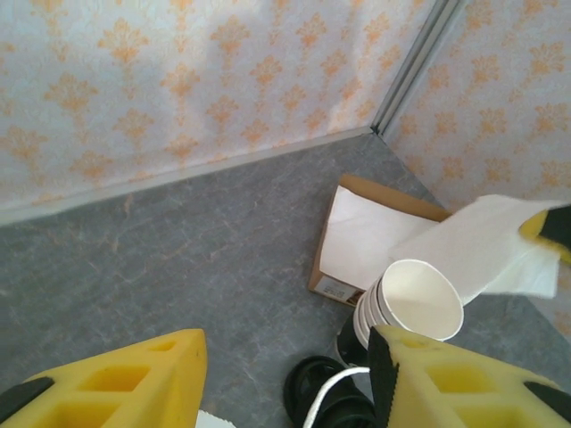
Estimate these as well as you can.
Query: Is the brown napkin box at (384, 193) nearer to the camera than the surface at (164, 284), or the other way round? Use a full sentence.
Result: Of the surface at (164, 284) and the brown napkin box at (384, 193), nearest the camera position is the surface at (164, 284).
Query: Please estimate how far the surface at (389, 197) lies from the brown napkin box at (384, 193). [m] Use a full sentence.
Result: The vector from the surface at (389, 197) to the brown napkin box at (384, 193) has a length of 0.012 m.
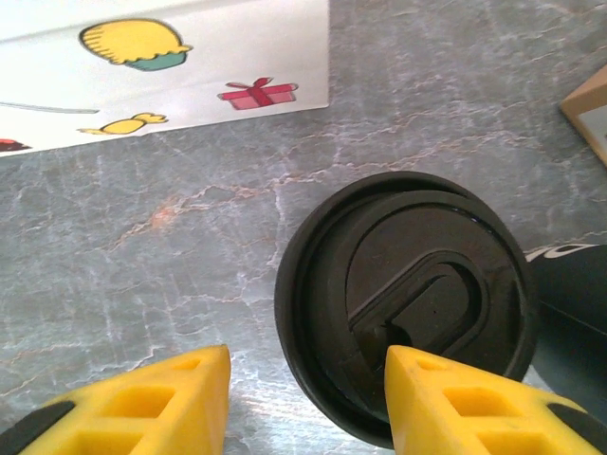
Query: Is the surface at (434, 384) nearer to the camera than the top lid at (408, 293), or the other way round? Use a full sentence.
Result: Of the top lid at (408, 293) and the surface at (434, 384), nearest the camera position is the surface at (434, 384).
Query: Please estimate how far the top lid at (408, 293) lies from the surface at (453, 96). [m] Use a full sentence.
Result: The vector from the top lid at (408, 293) to the surface at (453, 96) has a length of 0.120 m.
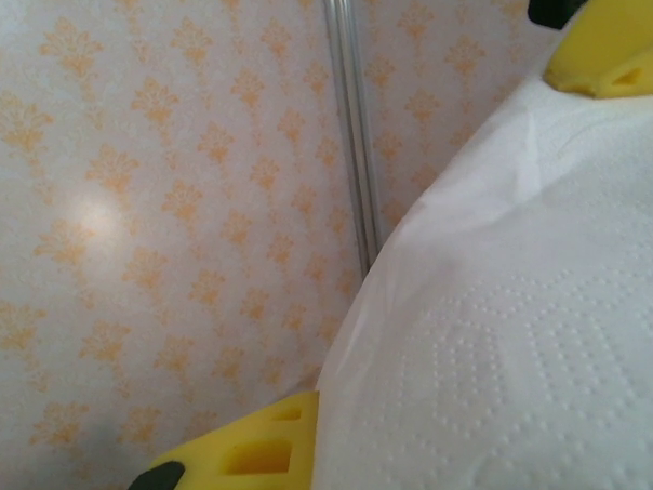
Query: Is the sheet at (506, 348) nearer to the camera than the surface at (138, 191), or the other way round? Use a full sentence.
Result: Of the surface at (138, 191) and the sheet at (506, 348), nearest the camera position is the sheet at (506, 348).
Query: Please estimate how far the surface at (188, 186) lies from the sheet at (506, 348). [m] Use a full sentence.
Result: The vector from the surface at (188, 186) to the sheet at (506, 348) has a length of 0.533 m.
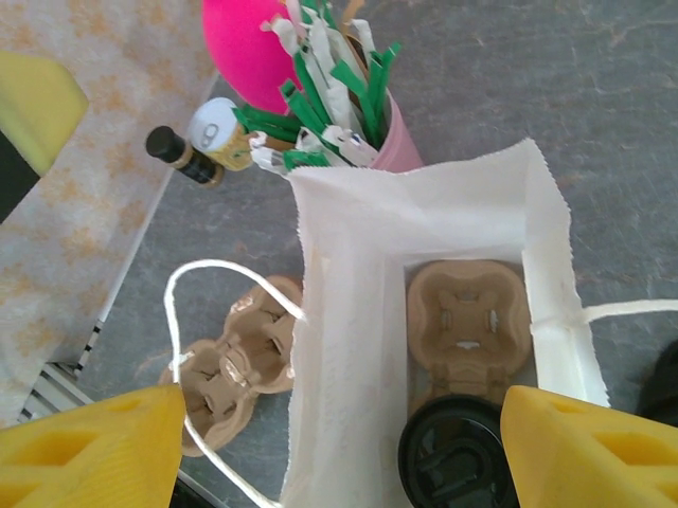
Query: Is the bag at (350, 349) nearer to the camera than the surface at (27, 461), or the other way round? Use a full sentence.
Result: Of the surface at (27, 461) and the bag at (350, 349), nearest the camera position is the surface at (27, 461).
Query: Please estimate how far the table at (593, 85) lies from the coffee lid at (456, 468). [m] Use a full sentence.
Result: The vector from the table at (593, 85) to the coffee lid at (456, 468) has a length of 0.394 m.
